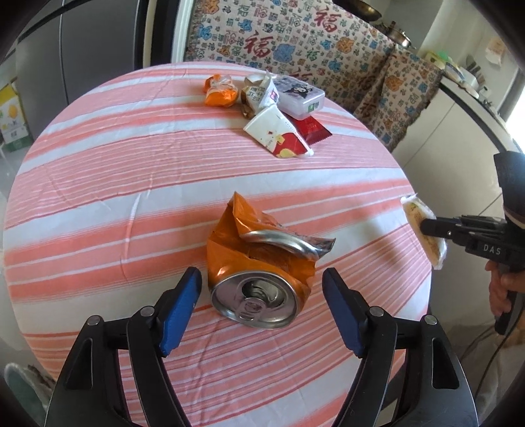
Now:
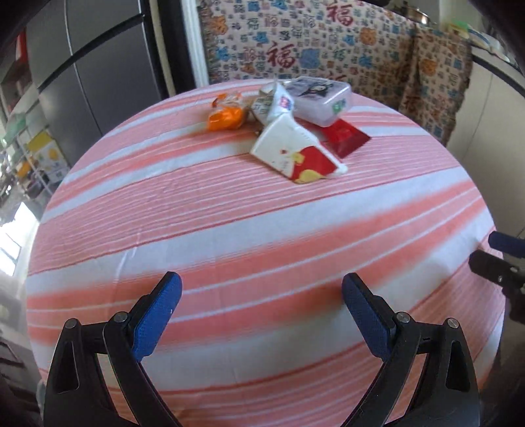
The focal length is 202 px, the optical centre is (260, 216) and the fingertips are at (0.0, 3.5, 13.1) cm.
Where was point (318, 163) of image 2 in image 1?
[294, 145]
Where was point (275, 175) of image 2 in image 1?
[261, 149]
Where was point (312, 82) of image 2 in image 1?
[295, 83]
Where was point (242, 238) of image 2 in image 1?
[242, 188]
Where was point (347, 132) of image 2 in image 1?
[315, 127]
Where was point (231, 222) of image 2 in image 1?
[232, 176]
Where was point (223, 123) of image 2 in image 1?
[221, 101]
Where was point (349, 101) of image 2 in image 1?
[321, 104]
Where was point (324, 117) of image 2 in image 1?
[300, 112]
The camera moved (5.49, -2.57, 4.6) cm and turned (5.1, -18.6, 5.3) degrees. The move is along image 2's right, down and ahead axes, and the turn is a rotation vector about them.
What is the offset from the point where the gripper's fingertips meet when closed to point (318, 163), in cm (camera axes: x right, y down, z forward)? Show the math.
In image 1: (294, 145)
Lens distortion: small
Corrected for the turn = (294, 145) rotated by (-5.1, 18.6, -5.3) degrees = (359, 152)
Disparity in x = 359 - 318 = 41 px
Pixels from centre = 359 - 260 = 99 px
Depth = (focal length * move right - pixels from centre * move ahead) / disparity = (202 * 5.49 - 99 * 4.6) / 41 = (1108.98 - 455.4) / 41 = 653.58 / 41 = 15.9 cm
Right of the camera ≈ 4.8 cm
Down from the camera ≈ -4.5 cm
From the fingertips = (right, down, depth) - fingertips = (4.8, -4.5, 15.9) - (0.0, 3.5, 13.1) = (4.8, -8.0, 2.8) cm
Between the fingers? no
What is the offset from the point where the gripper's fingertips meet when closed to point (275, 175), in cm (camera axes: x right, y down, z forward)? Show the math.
In image 1: (261, 149)
Lens distortion: small
Corrected for the turn = (261, 149) rotated by (-5.1, 18.6, -5.3) degrees = (322, 163)
Disparity in x = 322 - 275 = 47 px
Pixels from centre = 322 - 260 = 62 px
Depth = (focal length * move right - pixels from centre * move ahead) / disparity = (202 * 5.49 - 62 * 4.6) / 47 = (1108.98 - 285.2) / 47 = 823.78 / 47 = 17.5 cm
Right of the camera = (x - centre x) * depth / focal length = (275 - 260) * 17.5 / 202 = 1.3 cm
Down from the camera = (y - centre y) * depth / focal length = (175 - 216) * 17.5 / 202 = -3.6 cm
From the fingertips = (right, down, depth) - fingertips = (1.3, -3.6, 17.5) - (0.0, 3.5, 13.1) = (1.3, -7.1, 4.4) cm
Between the fingers? no
